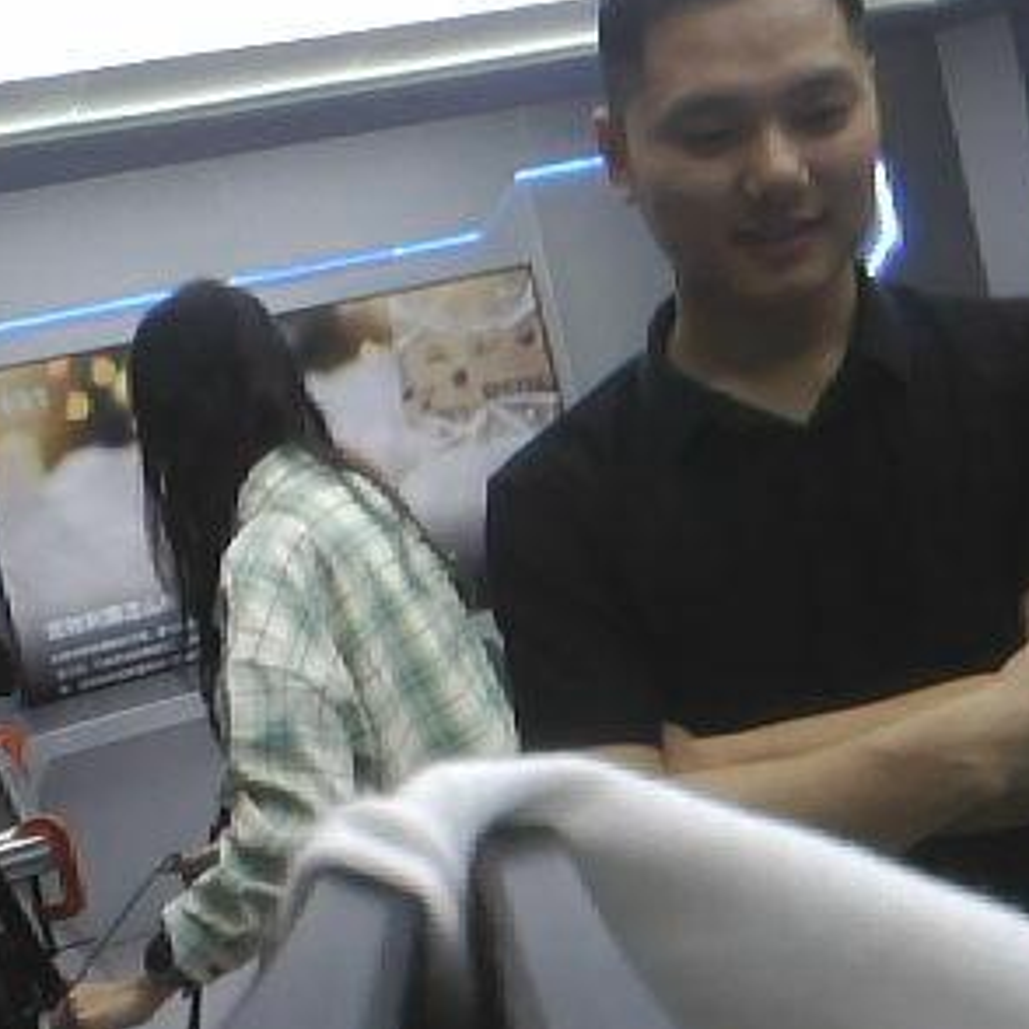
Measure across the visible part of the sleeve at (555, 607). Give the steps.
True span ≈ 8.2 cm
Endpoints: (499, 619), (623, 593)
Apparent span = √((623 − 499)² + (619 − 593)²) = 127 px
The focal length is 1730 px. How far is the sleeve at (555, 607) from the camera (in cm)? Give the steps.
Depth = focal length × true span ÷ apparent span = 1730 × 8.2 ÷ 127 = 111.7 cm
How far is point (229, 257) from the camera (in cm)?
504.2
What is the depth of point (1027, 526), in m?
1.03
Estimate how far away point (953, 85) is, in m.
5.60
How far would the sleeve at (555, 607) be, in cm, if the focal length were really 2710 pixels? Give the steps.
Depth = focal length × true span ÷ apparent span = 2710 × 8.2 ÷ 127 = 175.0 cm
